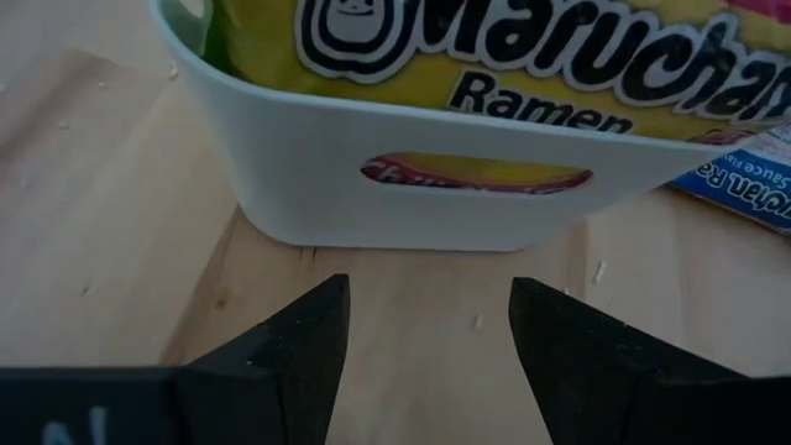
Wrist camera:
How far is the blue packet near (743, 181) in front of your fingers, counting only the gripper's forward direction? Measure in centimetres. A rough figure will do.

The axial distance from the jaws to the blue packet near (743, 181) is 9 cm.

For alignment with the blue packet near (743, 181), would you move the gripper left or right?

The lateral correction needed for the blue packet near (743, 181) is to the right.

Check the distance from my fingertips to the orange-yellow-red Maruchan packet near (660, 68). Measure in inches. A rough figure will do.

The distance separating the orange-yellow-red Maruchan packet near (660, 68) from the fingertips is 3 in.

